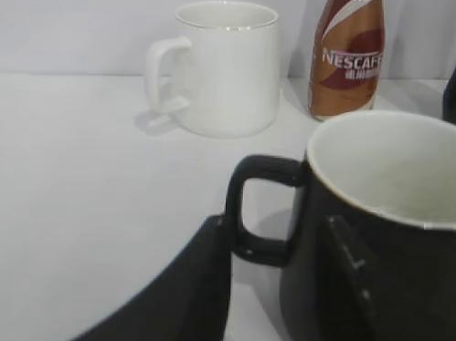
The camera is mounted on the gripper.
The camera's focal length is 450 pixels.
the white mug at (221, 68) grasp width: 106 mm
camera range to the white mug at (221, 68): 327 mm
